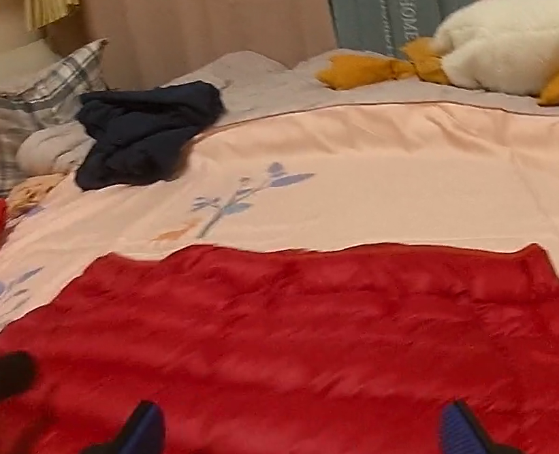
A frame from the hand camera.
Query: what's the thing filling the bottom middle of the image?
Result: It's a red quilted puffer garment laid out flat.
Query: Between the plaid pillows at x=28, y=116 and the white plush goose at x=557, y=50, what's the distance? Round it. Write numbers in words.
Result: One hundred thirty centimetres.
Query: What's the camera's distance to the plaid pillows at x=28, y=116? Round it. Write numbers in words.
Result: One hundred six centimetres.
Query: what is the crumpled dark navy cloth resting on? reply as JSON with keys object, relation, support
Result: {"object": "dark navy cloth", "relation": "on", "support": "bed"}
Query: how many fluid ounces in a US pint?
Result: There are 16 US fluid ounces in a US pint.
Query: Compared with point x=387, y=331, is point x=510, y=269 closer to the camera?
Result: Nope.
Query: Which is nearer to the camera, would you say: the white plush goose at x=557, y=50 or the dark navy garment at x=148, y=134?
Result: The white plush goose.
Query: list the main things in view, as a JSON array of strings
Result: ["red puffer garment", "dark navy cloth", "peach bed cover with floral print", "plaid pillow", "white plush toy with orange parts", "bed"]
